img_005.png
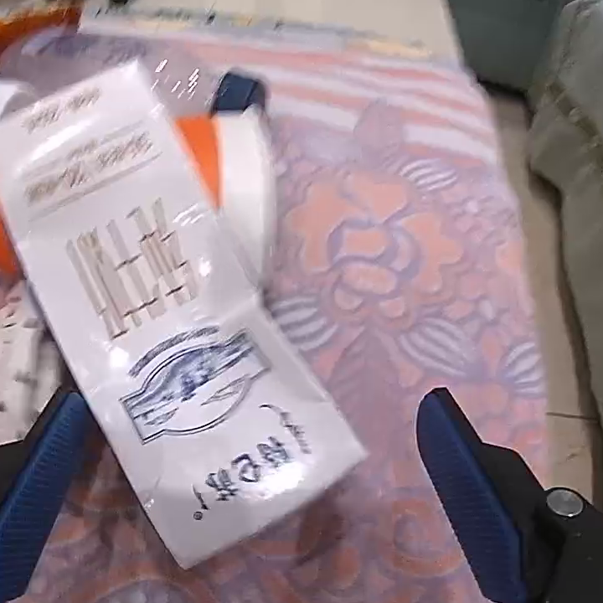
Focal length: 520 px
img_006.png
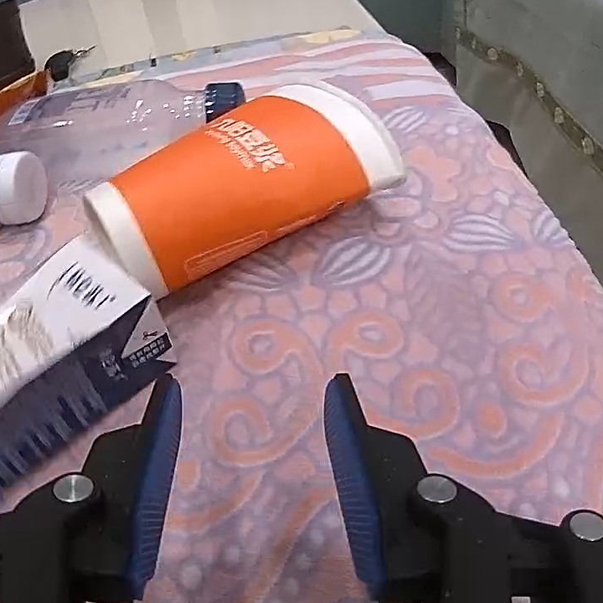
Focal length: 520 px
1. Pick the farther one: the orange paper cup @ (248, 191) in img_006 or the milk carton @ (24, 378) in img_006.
the orange paper cup
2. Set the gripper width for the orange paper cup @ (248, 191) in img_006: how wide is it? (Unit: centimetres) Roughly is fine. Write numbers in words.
six centimetres
